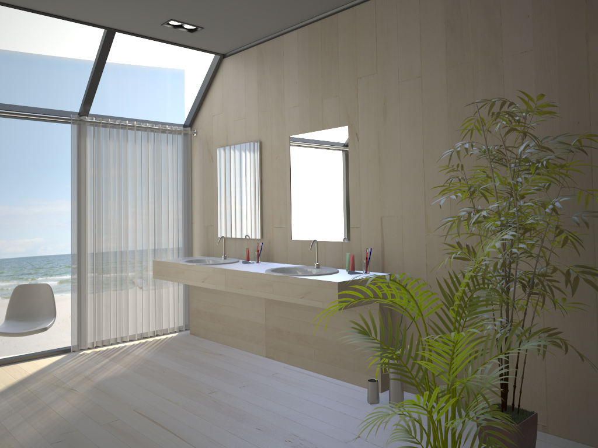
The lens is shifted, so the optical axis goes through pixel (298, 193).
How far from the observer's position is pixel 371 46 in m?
3.69

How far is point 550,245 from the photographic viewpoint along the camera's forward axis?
9.10ft

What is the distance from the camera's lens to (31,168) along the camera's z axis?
44.5 ft

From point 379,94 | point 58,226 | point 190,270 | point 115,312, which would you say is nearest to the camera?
point 379,94

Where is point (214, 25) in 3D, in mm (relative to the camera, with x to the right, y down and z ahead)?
(-699, -1377, 4255)

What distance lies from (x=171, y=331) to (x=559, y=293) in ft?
12.1

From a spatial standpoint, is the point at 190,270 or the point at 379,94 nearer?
the point at 379,94

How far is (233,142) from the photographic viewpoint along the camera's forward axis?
16.1 ft

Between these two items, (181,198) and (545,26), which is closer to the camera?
(545,26)

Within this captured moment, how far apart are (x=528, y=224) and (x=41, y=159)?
546 inches

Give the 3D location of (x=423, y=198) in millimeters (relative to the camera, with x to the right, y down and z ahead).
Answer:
(806, 36, 3359)

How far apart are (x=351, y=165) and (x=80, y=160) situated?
2.49 m

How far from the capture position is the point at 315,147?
410cm

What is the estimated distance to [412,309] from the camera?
191 cm

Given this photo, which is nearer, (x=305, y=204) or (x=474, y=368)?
(x=474, y=368)

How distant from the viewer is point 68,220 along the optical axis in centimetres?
1396

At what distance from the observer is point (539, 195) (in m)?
2.82

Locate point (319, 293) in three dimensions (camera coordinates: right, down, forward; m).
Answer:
(0.13, 0.64, 3.30)

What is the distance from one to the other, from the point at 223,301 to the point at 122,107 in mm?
11383

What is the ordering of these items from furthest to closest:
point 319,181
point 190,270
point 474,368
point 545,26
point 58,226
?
1. point 58,226
2. point 190,270
3. point 319,181
4. point 474,368
5. point 545,26

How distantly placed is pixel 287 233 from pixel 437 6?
2092mm

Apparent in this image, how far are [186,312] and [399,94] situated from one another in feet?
10.4

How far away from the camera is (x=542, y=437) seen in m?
2.72
